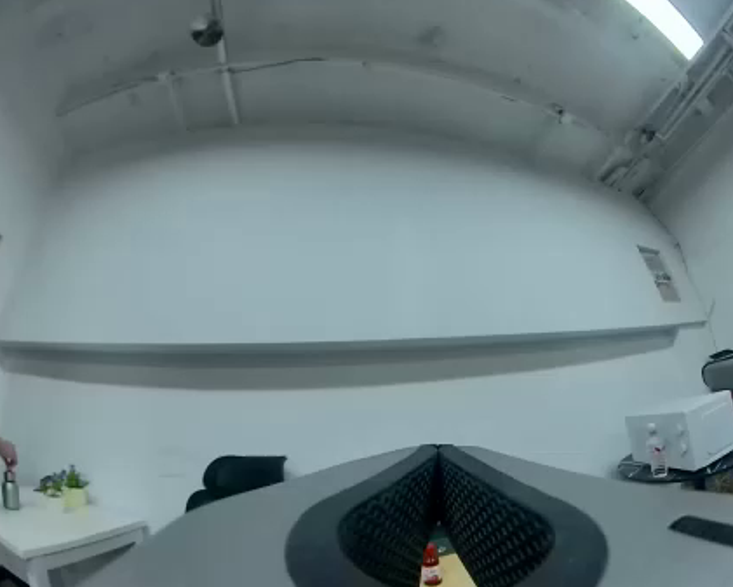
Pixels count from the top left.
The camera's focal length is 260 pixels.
**Question:** What is the depth value of the spot at (514,164)? Give it in m.
**Answer:** In this image, the depth of the spot at (514,164) is roughly 1.8 meters.

**Question:** How far does the camera sit from the spot at (573,121)? Give it in m.
**Answer:** The camera sees the spot at (573,121) at a depth of 1.5 meters.

**Question:** Need depth of the spot at (235,236) from the camera. Give it in m.
**Answer:** The image puts the spot at (235,236) at a depth of 1.3 meters.

